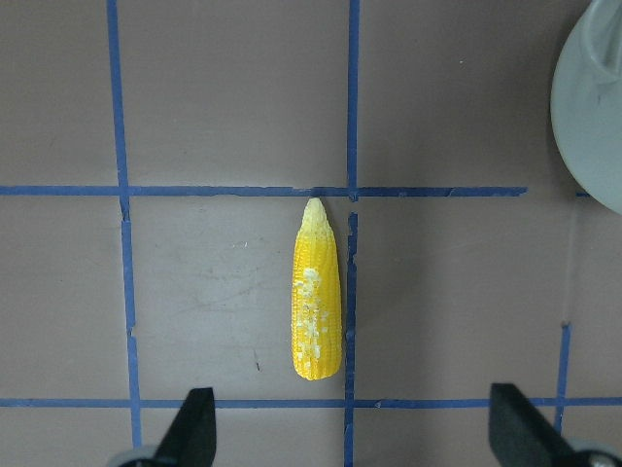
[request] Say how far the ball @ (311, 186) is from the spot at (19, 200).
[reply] not in this picture
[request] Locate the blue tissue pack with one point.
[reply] not found
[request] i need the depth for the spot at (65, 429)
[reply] 0.509 meters
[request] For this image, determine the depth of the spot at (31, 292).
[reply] 0.484 meters
